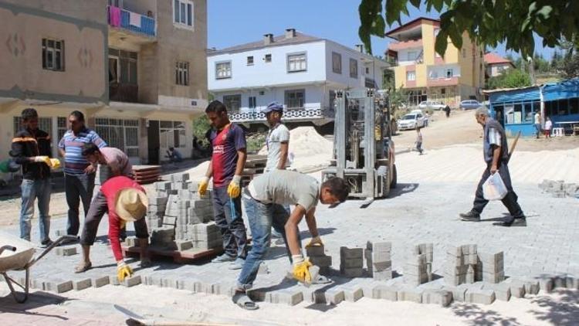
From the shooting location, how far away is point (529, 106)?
127ft

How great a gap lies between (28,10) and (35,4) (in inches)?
17.0

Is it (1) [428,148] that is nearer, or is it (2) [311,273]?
(2) [311,273]

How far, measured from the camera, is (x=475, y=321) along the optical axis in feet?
15.0

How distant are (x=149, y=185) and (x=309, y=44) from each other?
98.5 feet

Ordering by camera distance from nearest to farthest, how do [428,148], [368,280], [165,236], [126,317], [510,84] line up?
1. [126,317]
2. [368,280]
3. [165,236]
4. [428,148]
5. [510,84]

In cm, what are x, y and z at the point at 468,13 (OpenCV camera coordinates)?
(90, -75, 287)

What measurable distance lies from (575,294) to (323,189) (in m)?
2.61

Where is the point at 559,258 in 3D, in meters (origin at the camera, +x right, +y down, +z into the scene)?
(3.14, 1.11, 6.64)

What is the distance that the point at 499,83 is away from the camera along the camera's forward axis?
7688 cm

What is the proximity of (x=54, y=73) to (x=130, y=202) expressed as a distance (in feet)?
61.9

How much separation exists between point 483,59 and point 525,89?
40.3 m

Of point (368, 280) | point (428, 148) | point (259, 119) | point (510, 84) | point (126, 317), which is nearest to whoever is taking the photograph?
point (126, 317)

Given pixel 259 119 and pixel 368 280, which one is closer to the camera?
pixel 368 280

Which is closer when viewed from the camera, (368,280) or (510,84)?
(368,280)

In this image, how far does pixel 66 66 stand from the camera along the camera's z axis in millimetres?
23344

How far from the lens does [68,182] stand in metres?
7.89

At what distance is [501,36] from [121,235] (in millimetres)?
5824

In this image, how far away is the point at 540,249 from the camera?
283 inches

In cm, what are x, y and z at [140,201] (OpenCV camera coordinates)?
(-162, 42, 620)

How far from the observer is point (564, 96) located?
37.0 m

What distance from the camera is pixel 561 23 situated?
9.52ft

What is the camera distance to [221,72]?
52.9 metres
